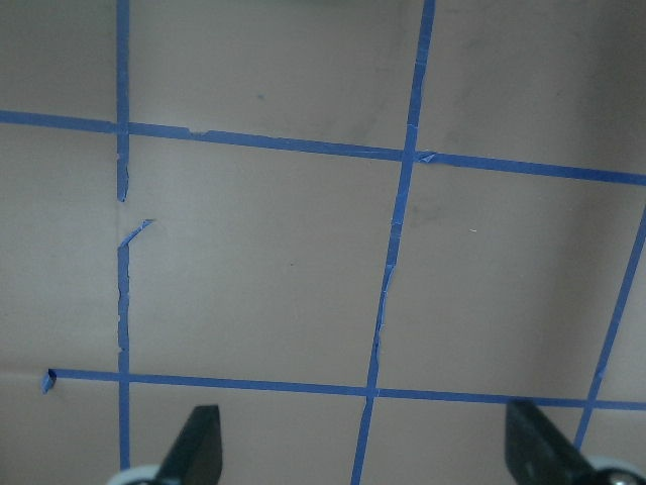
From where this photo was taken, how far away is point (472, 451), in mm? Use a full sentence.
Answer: In camera coordinates, point (472, 451) has a depth of 510 mm.
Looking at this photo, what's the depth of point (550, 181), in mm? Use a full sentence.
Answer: The range from the camera to point (550, 181) is 427 mm.
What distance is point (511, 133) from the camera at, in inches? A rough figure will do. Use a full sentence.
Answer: The depth of point (511, 133) is 16 in.
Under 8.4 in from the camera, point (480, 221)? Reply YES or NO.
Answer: NO
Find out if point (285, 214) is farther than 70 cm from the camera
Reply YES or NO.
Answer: NO
